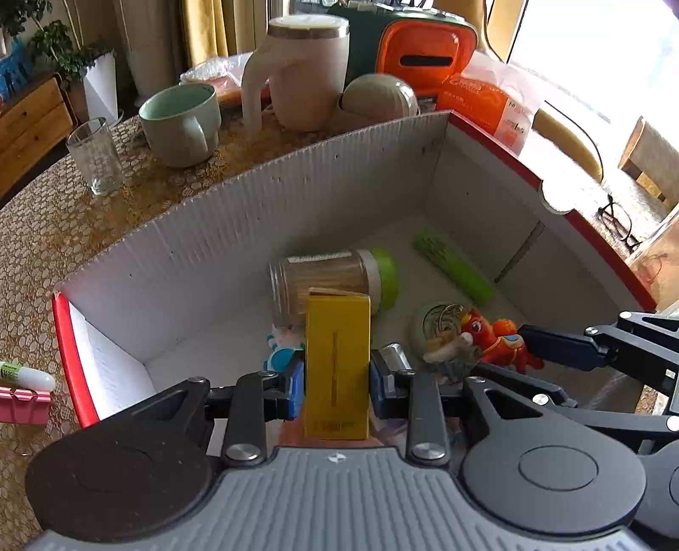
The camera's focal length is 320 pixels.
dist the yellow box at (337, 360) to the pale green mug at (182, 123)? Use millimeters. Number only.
259
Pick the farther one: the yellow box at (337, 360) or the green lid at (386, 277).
green lid
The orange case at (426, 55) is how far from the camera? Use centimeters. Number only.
33
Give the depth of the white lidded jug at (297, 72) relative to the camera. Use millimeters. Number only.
273
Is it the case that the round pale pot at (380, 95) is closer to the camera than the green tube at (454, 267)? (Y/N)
N.
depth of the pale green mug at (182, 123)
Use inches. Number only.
10
